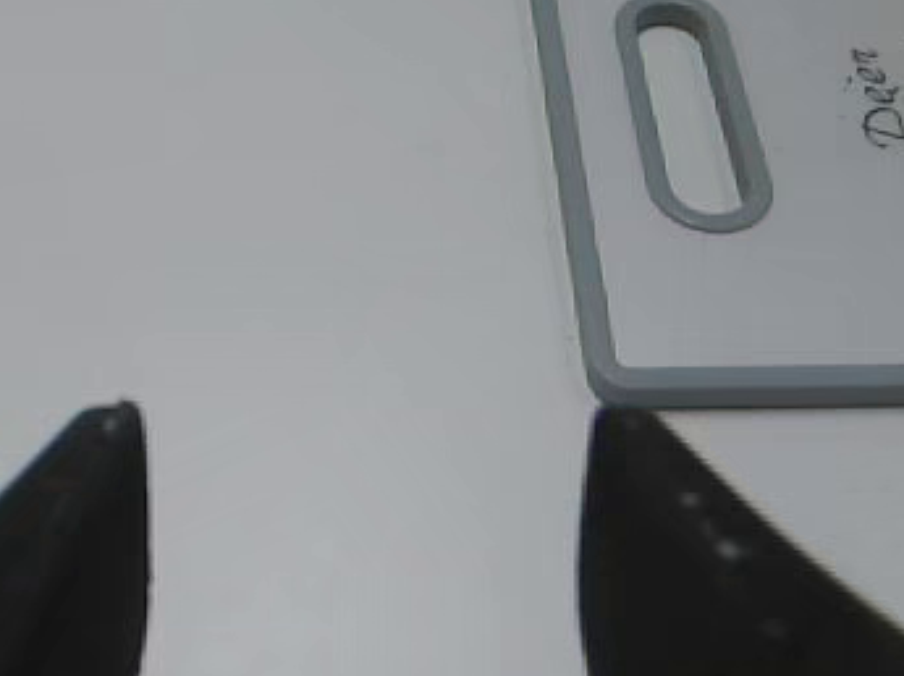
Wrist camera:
Operator check: the cutting board at (x=824, y=192) left or right of TCP?
right
How far does the hand need to go straight ahead to be even with the cutting board at (x=824, y=192) (cm)? Roughly is fine. Write numbers in words.
twenty-nine centimetres
